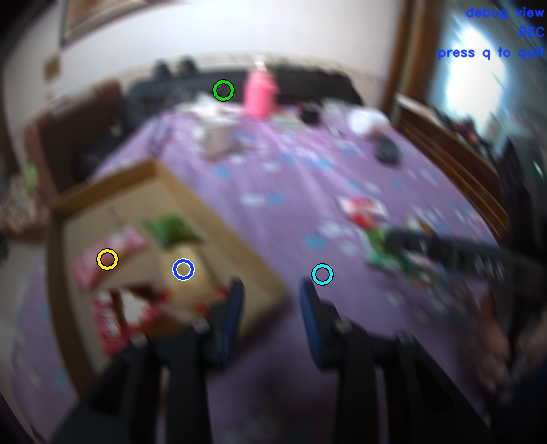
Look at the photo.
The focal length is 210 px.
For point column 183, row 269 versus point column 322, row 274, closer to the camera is point column 183, row 269.
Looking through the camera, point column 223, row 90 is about 120.0 centimetres away.
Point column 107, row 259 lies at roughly 17.2 centimetres from the camera.
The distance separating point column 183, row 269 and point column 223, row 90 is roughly 146.1 centimetres.
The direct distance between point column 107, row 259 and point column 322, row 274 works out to 23.5 centimetres.
